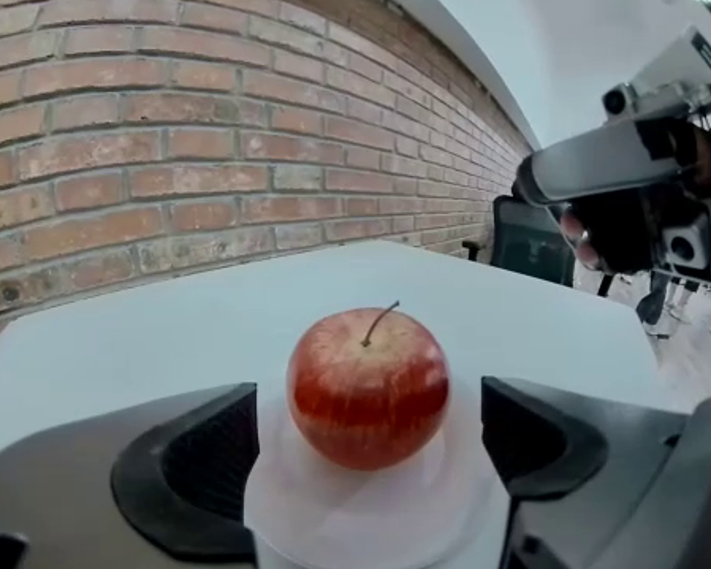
<question>I want to know how far point <409, 400> is from the camera.</question>
<answer>About 0.079 m from the camera.</answer>
<question>For this image, determine the depth of the apple near <366, 389>.</question>
<answer>About 0.079 m from the camera.</answer>
<question>Is point <281, 263> located more distant from the camera compared to point <314, 347>? (yes/no)</question>
<answer>Yes.</answer>
<question>Depth estimate for point <314, 190>, please.</question>
<answer>Approximately 0.478 m.</answer>
<question>From where the camera stands, is point <388, 240> or point <442, 406> closer?</question>
<answer>Point <442, 406> sits closer.</answer>
